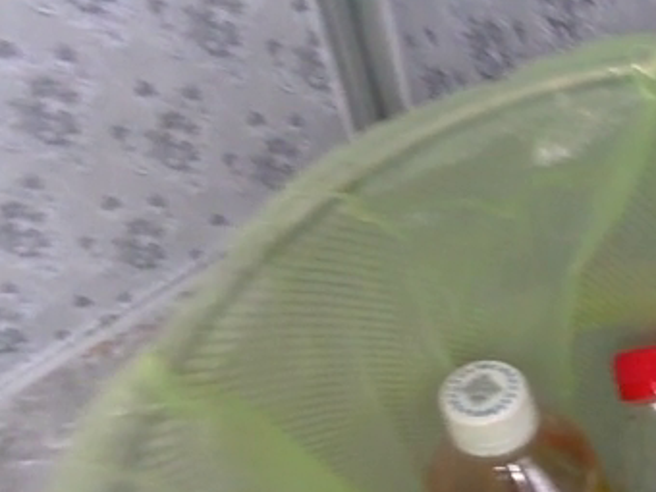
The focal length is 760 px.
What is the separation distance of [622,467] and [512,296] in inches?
3.64

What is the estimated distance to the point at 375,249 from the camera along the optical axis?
0.211 m

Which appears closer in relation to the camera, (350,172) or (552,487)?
(350,172)

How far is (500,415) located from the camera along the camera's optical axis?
0.248 m

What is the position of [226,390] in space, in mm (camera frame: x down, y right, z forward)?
(35, -24, 183)

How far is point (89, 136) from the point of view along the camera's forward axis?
484 millimetres

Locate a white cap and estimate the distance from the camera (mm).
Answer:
(489, 410), 250 mm

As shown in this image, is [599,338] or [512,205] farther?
[599,338]

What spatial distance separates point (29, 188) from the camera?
487mm

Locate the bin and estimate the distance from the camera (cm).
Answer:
(382, 164), 19.6 cm

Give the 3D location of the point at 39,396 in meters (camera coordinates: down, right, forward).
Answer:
(0.107, -0.203, 0.538)

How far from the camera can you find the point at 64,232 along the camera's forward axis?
0.520 metres

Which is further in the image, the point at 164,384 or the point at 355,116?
the point at 355,116

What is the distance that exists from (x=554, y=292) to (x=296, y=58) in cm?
32.6

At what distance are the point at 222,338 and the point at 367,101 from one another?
39.6cm

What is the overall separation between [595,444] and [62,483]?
0.673 feet

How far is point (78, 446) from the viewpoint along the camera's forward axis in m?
0.167

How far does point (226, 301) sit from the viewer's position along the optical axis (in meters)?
0.187

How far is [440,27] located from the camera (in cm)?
43.8
